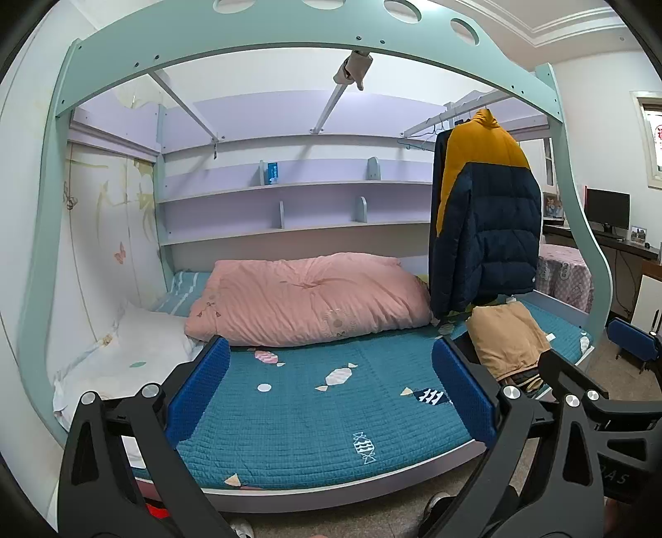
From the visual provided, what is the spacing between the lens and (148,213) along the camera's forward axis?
107.0 cm

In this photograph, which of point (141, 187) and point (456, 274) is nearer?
point (456, 274)

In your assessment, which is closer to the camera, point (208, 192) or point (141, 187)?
point (141, 187)

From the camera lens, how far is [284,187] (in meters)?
1.311

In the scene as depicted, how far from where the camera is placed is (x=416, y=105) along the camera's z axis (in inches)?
53.66

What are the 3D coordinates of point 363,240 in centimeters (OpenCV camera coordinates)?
(19.2, -15.5, 147.9)

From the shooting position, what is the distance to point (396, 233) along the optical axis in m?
1.502

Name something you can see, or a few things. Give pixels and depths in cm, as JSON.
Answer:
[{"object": "white pillow", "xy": [124, 352], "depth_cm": 61.9}, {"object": "teal mattress", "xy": [315, 406], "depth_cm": 60.8}]

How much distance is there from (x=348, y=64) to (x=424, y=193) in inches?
42.57

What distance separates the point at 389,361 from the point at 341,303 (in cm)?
26.3

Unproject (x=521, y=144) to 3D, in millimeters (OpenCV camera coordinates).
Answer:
(1574, -1010, 1484)

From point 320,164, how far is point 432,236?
77.8cm

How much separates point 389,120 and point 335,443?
5.300 ft

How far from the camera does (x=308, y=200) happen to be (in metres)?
1.362

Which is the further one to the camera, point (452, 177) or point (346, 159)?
point (346, 159)

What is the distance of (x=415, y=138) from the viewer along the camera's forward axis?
1.440 m

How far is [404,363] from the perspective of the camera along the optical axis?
0.768 m

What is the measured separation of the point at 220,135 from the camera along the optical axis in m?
1.185
